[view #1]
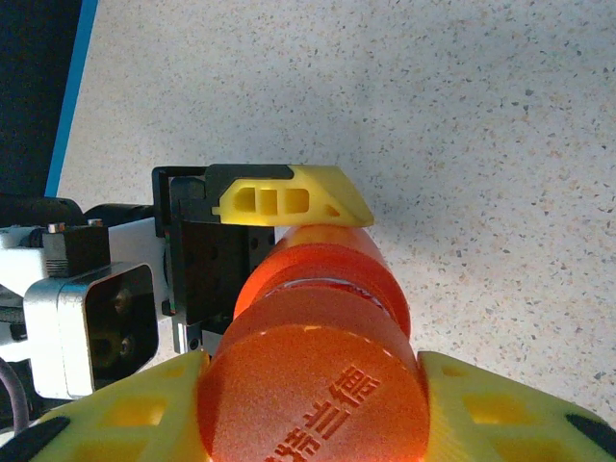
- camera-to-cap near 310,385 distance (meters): 0.07
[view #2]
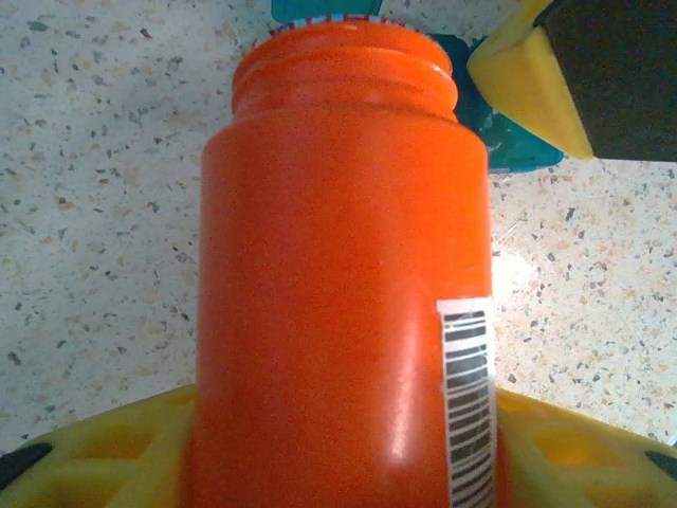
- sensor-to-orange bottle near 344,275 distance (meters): 0.05
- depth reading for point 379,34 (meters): 0.06
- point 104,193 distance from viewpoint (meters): 0.12
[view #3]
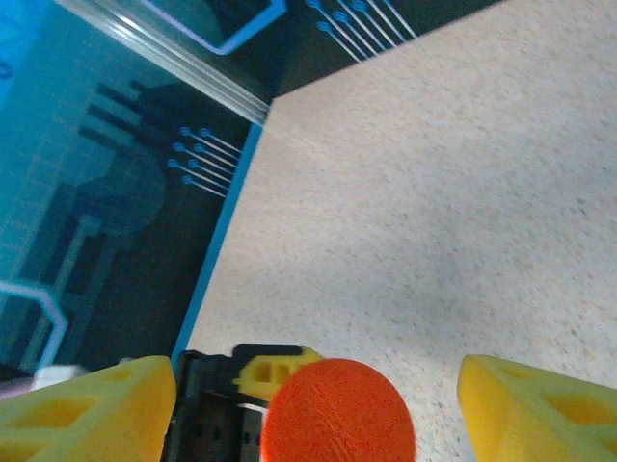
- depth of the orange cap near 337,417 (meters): 0.12
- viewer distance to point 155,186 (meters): 0.75
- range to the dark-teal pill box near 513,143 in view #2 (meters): 0.12
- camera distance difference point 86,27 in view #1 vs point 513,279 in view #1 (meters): 0.35
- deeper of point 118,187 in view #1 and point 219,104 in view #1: point 118,187 in view #1
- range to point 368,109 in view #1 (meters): 0.29
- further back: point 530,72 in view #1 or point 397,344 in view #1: point 530,72 in view #1
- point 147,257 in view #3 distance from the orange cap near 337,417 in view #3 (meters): 0.71
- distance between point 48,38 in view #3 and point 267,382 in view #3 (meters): 0.73
